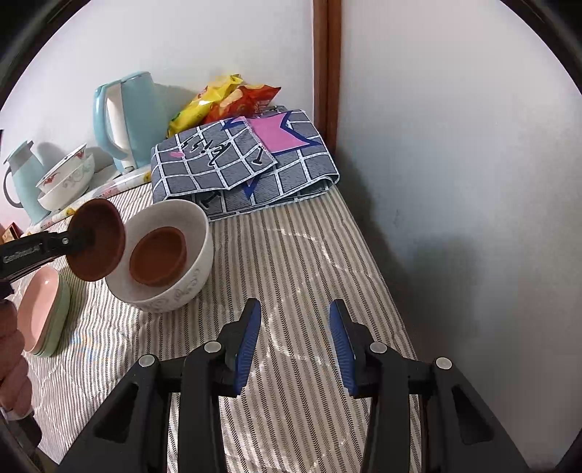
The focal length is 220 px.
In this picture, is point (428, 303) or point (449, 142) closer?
point (449, 142)

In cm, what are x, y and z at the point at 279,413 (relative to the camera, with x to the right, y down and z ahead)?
(-1.3, 13.4, 14.6)

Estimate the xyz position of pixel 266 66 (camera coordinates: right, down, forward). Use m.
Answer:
(-0.069, -0.422, 0.390)

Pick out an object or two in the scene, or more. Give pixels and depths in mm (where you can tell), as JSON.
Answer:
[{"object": "held brown bowl", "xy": [96, 245]}, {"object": "green plate", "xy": [55, 316]}, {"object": "blue jug", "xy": [22, 178]}, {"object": "white bowl", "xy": [171, 291], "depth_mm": 151}]

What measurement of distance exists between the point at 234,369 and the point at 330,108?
0.570 m

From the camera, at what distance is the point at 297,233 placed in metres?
0.260

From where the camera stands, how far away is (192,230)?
21.3 centimetres

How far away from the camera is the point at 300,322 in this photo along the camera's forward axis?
19.6 cm

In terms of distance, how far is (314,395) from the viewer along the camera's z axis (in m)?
0.155

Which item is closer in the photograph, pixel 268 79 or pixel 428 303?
pixel 428 303

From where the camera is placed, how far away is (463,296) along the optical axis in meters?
0.233

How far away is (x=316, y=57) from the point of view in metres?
0.381

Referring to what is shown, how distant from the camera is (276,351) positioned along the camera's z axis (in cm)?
18.0

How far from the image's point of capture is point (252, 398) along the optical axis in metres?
0.153

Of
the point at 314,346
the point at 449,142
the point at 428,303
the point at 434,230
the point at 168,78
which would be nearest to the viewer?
the point at 314,346

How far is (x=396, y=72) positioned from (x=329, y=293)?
33.1 centimetres

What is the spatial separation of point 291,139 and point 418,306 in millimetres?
345

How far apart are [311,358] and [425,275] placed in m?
0.247
